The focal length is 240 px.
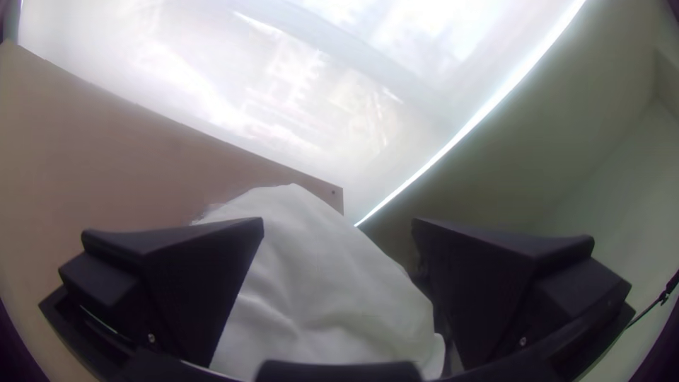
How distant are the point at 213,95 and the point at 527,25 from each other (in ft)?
2.60

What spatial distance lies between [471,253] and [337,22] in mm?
480

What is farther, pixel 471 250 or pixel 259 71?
pixel 259 71

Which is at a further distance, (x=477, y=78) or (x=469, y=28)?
(x=477, y=78)

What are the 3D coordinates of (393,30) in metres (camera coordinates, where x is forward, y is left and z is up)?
(0.435, -0.109, 0.269)

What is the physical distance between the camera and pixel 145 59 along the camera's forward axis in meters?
0.44

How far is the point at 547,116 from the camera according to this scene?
0.43m

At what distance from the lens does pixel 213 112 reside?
1.861 ft

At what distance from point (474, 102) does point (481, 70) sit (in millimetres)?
92

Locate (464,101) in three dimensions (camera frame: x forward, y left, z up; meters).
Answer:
(0.549, -0.316, 0.154)

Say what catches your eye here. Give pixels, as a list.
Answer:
- white cloth (318, 283)

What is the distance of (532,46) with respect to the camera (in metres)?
0.41

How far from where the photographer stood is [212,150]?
353mm

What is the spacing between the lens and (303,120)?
1.963ft

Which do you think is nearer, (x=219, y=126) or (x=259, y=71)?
(x=259, y=71)

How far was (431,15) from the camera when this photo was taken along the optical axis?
0.41 metres

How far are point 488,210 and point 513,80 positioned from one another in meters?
0.36

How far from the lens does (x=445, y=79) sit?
1.671ft
